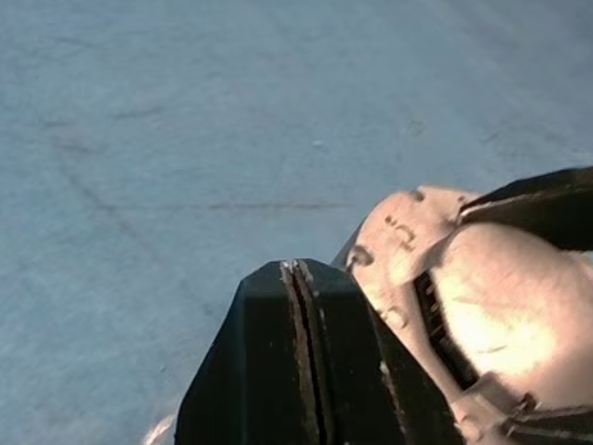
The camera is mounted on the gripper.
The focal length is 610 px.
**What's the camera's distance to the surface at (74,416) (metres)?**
about 0.150 metres

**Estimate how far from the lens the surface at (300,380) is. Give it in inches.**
about 2.8 inches

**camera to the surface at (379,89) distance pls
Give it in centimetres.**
about 30.1 centimetres

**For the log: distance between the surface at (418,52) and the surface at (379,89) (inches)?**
about 2.3 inches

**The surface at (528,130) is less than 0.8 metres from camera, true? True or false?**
true

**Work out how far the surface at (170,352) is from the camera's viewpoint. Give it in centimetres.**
about 17.1 centimetres

